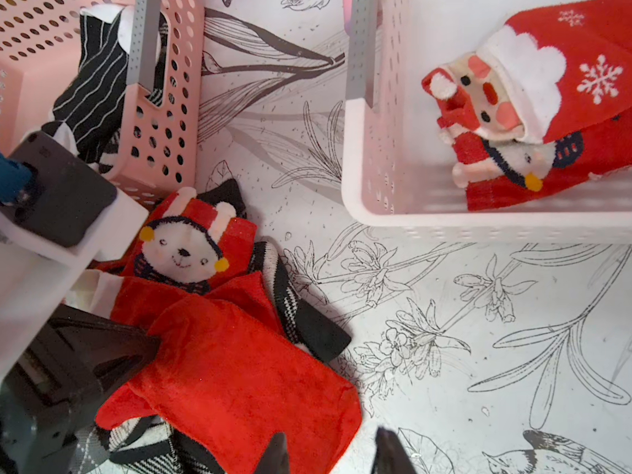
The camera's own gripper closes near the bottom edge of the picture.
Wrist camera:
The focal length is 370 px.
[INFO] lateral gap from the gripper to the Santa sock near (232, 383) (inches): 2.5 to the left
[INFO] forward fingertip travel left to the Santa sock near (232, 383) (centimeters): 10.8
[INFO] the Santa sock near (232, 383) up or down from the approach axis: down
